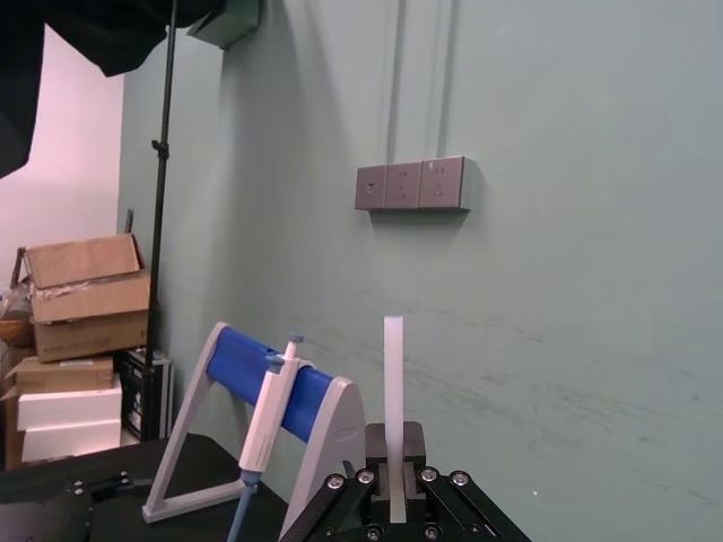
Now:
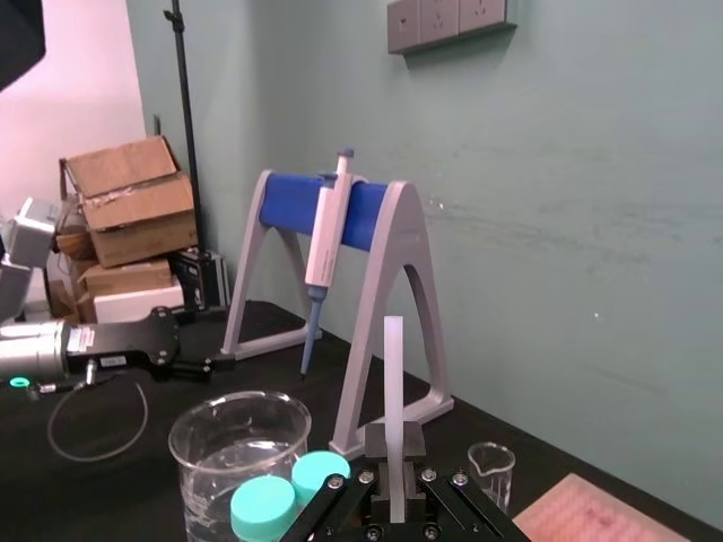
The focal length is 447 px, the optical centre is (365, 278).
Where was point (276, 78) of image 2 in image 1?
[250, 204]
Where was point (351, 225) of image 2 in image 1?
[293, 409]
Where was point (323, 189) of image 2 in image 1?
[269, 373]
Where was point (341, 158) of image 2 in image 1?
[290, 343]
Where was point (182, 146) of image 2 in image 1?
[150, 243]
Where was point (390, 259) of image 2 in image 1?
[326, 456]
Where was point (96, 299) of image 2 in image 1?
[22, 398]
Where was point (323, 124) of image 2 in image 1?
[289, 255]
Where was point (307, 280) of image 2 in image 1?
[242, 463]
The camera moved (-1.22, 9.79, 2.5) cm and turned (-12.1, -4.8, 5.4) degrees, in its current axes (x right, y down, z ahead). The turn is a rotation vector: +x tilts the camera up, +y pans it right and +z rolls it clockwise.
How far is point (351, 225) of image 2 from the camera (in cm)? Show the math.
Match in image 1: (293, 409)
Lens distortion: small
Without the rotation = (293, 409) rotated by (12.1, 4.8, -5.4) degrees = (341, 315)
Parallax in y = 315 - 225 = 90 px
Pixels from centre = 315 - 278 = 37 px
Depth = (focal length × move down - pixels from centre × move ahead) / parallax = (447 × 9.79 - 37 × 2.5) / 90 = (4376.13 - 92.5) / 90 = 4283.63 / 90 = 47.6 cm
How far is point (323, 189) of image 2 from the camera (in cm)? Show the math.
Match in image 1: (269, 373)
Lens distortion: small
Without the rotation = (269, 373) rotated by (12.1, 4.8, -5.4) degrees = (314, 283)
Parallax in y = 283 - 189 = 94 px
Pixels from centre = 283 - 278 = 5 px
Depth = (focal length × move down - pixels from centre × move ahead) / parallax = (447 × 9.79 - 5 × 2.5) / 94 = (4376.13 - 12.5) / 94 = 4363.63 / 94 = 46.4 cm
